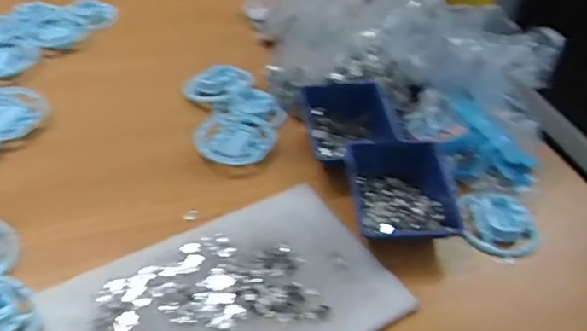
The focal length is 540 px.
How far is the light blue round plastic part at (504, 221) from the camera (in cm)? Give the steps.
Endpoints: (463, 235), (539, 235)
Physical size ≈ 9.3 cm
Apparent size = 539 − 463 = 76 px
Depth = focal length × physical size ÷ apparent size = 540 × 9.3 ÷ 76 = 66.1 cm
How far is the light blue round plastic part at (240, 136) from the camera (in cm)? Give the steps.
Endpoints: (193, 137), (276, 142)
Physical size ≈ 11.5 cm
Apparent size = √((276 − 193)² + (142 − 137)²) = 83 px
Depth = focal length × physical size ÷ apparent size = 540 × 11.5 ÷ 83 = 74.8 cm
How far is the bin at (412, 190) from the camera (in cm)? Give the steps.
Endpoints: (350, 188), (455, 188)
Physical size ≈ 12.6 cm
Apparent size = 455 − 350 = 105 px
Depth = focal length × physical size ÷ apparent size = 540 × 12.6 ÷ 105 = 64.8 cm
